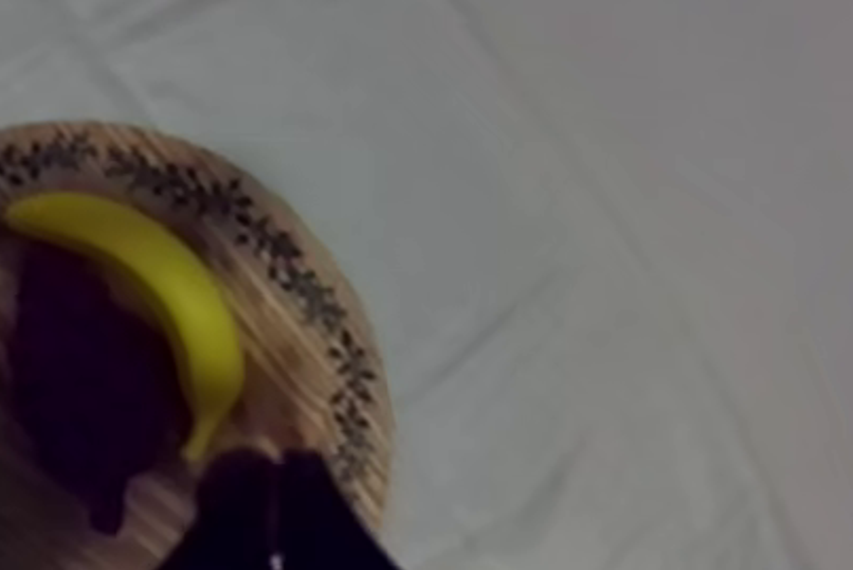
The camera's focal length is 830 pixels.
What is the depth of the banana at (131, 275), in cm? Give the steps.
True size ≈ 12.6 cm
Edges: (69, 192), (231, 409)
Size in pixels = sqrt((231 - 69)^2 + (409 - 192)^2) = 271 px
Depth = focal length * true size / size in pixels = 830 * 12.6 / 271 = 38.6 cm
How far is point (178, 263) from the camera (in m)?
0.36
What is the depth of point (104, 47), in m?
0.41
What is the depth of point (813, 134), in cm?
46.0
